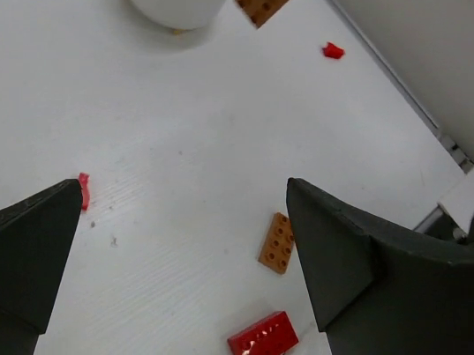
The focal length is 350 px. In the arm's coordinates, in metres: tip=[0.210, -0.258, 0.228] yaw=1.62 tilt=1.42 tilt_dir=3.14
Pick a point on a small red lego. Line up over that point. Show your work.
Small red lego: pixel (272, 336)
Going straight down, the gripper lands at: (116, 273)
Offset right in the picture ~ 0.153 m
Offset up in the picture ~ -0.055 m
Picture right, in the arm's axes = (cos(yaw), sin(yaw)) = (cos(1.62), sin(1.62)) = (-0.049, 0.999)
Picture up, in the arm's axes = (-sin(yaw), cos(yaw)) = (-0.999, -0.049)
Move = offset right * picture right + offset up * picture up = 0.153 * (-0.049, 0.999) + (-0.055) * (-0.999, -0.049) = (0.047, 0.156) m
New position = tip + move = (0.210, -0.258) + (0.047, 0.156) = (0.257, -0.102) m
Distance to move = sqrt(0.047**2 + 0.156**2) = 0.163 m
Lined up already (within 0.02 m)? 0.163 >= 0.02, so no
